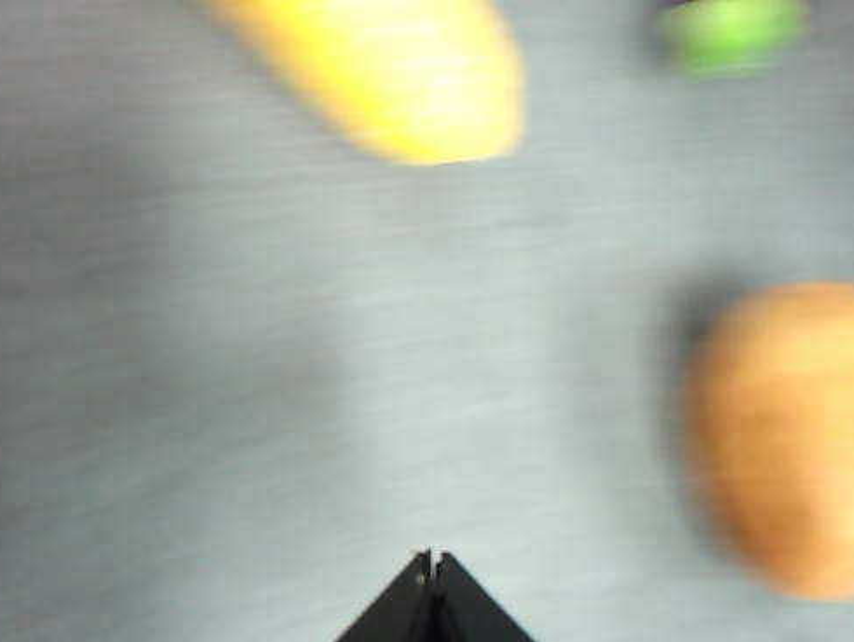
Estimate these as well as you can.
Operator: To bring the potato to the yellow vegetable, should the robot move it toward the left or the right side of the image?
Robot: Left.
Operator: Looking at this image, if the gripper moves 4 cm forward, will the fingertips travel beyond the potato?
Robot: No.
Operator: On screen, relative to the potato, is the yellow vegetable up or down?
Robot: Up.
